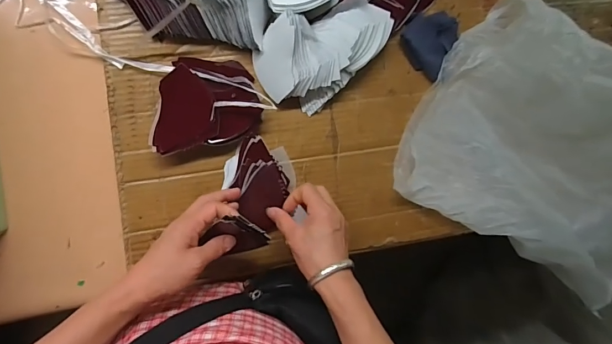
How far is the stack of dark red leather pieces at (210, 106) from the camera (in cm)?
47.2
